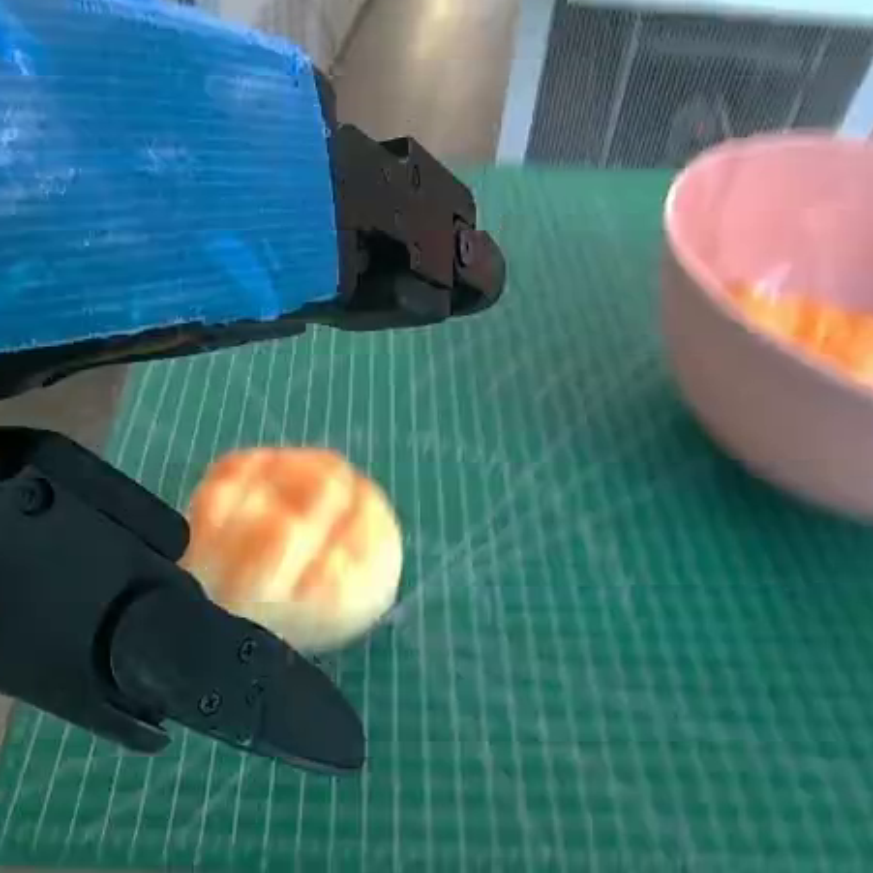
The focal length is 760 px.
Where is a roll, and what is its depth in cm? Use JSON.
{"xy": [297, 544], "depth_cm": 23.6}
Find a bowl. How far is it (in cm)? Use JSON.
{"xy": [808, 419], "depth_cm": 23.9}
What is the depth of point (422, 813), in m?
0.232
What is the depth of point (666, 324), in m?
0.296
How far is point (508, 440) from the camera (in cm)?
34.7
